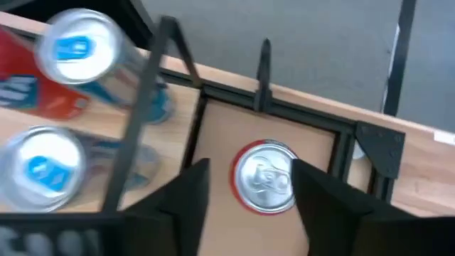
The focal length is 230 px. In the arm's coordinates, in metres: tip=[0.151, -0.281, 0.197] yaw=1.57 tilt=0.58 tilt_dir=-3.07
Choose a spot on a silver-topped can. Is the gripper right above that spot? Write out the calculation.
Silver-topped can: at (43, 158)
Where the gripper would land: (247, 176)
Error right in the picture: about -0.131 m
Error up in the picture: about 0.008 m
Picture right, in the arm's axes = (cos(yaw), sin(yaw)) = (cos(1.57), sin(1.57)) = (0.001, 1.000)
Picture up, in the arm's axes = (-sin(yaw), cos(yaw)) = (-1.000, 0.001)
Move = error right * picture right + error up * picture up = -0.131 * (0.001, 1.000) + 0.008 * (-1.000, 0.001) = (-0.008, -0.131) m
Target = tip + move = (0.151, -0.281) + (-0.008, -0.131) = (0.143, -0.412) m
Distance to move = sqrt((-0.008)^2 + (-0.131)^2) = 0.131 m
Lined up (within 0.02 m)? 0.131 >= 0.02, so no
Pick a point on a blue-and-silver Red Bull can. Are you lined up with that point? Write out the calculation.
Blue-and-silver Red Bull can: at (89, 57)
Where the gripper would land: (247, 176)
Error right in the picture: about -0.103 m
Error up in the picture: about 0.071 m
Picture right, in the arm's axes = (cos(yaw), sin(yaw)) = (cos(1.57), sin(1.57)) = (0.001, 1.000)
Picture up, in the arm's axes = (-sin(yaw), cos(yaw)) = (-1.000, 0.001)
Move = error right * picture right + error up * picture up = -0.103 * (0.001, 1.000) + 0.071 * (-1.000, 0.001) = (-0.071, -0.103) m
Target = tip + move = (0.151, -0.281) + (-0.071, -0.103) = (0.080, -0.384) m
Distance to move = sqrt((-0.071)^2 + (-0.103)^2) = 0.125 m
Lined up (within 0.02 m)? 0.125 >= 0.02, so no
